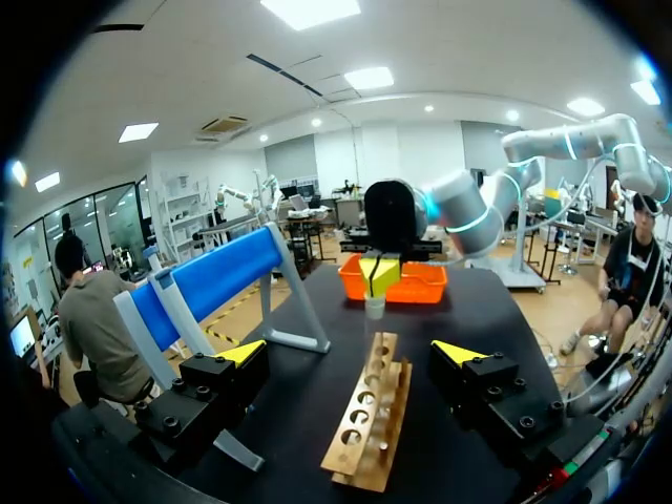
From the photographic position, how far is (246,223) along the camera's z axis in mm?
3113

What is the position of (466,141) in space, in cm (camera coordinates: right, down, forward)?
(279.9, -285.1, 411.4)

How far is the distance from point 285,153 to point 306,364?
6.361 m

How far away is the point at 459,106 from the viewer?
3.046m

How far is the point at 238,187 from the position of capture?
16.515 ft

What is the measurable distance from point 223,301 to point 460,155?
5.522 m

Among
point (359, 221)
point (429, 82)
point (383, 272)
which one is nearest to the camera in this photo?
point (383, 272)

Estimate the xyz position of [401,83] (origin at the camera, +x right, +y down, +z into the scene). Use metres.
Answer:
(0.819, -2.703, 2.480)

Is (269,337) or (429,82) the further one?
(429,82)

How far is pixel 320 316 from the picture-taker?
0.572 m

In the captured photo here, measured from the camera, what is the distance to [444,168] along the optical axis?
14.772 ft

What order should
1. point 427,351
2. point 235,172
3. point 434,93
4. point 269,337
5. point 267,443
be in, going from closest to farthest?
point 267,443 → point 427,351 → point 269,337 → point 434,93 → point 235,172

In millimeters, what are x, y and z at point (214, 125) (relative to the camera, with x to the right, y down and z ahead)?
(-2395, -2488, 2938)

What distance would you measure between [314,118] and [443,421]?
4779 mm

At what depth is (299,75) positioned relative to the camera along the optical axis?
2.023 metres

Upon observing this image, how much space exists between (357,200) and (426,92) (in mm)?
2352

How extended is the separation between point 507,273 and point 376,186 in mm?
2440

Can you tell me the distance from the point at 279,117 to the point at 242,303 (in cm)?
352.0

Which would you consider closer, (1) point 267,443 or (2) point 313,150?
(1) point 267,443

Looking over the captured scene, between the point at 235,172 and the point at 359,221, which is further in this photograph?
the point at 235,172

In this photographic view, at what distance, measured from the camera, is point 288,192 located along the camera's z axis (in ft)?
18.453

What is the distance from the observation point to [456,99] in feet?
8.818

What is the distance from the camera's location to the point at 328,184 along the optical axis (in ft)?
18.224
